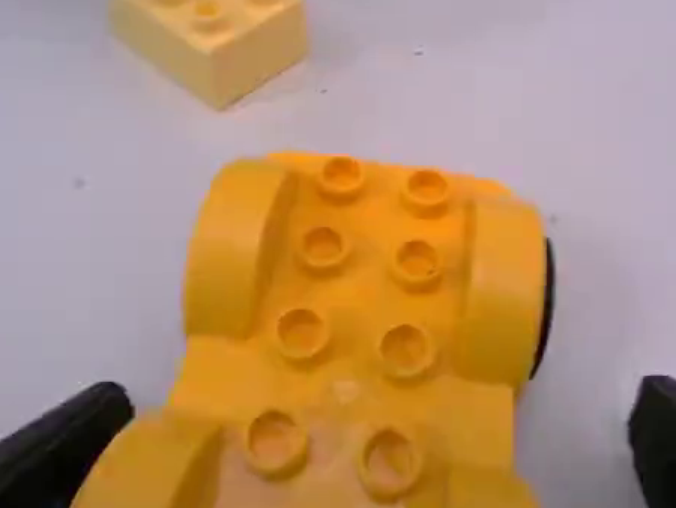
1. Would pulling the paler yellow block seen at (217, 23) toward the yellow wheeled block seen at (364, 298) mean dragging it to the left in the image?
no
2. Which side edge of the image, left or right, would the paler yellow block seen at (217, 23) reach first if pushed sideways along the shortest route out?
left
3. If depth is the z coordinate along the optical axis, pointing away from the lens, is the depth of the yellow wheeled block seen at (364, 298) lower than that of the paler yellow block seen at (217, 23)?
yes
